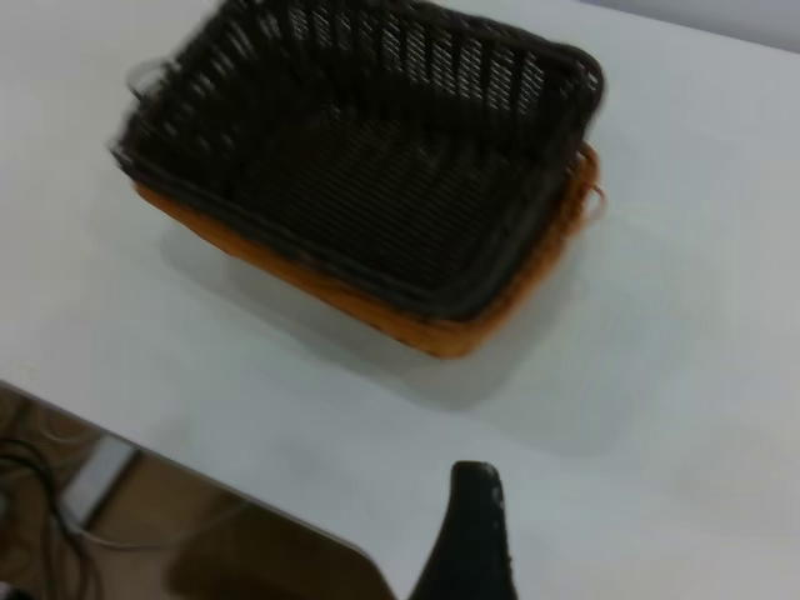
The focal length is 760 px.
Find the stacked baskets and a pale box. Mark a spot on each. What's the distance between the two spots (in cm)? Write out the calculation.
Stacked baskets: at (363, 175), depth ≈ 59.3 cm
Pale box: at (75, 483), depth ≈ 123.4 cm
Difference in the image plane ≈ 62.2 cm
Depth difference = 123.4 − 59.3 = 64.1 cm
Distance = √(difference in the image plane² + depth difference²) = √(62.2² + 64.1²) = 89.3 cm
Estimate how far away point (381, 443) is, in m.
0.51
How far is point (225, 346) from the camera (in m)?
0.56
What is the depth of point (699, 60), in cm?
66.6
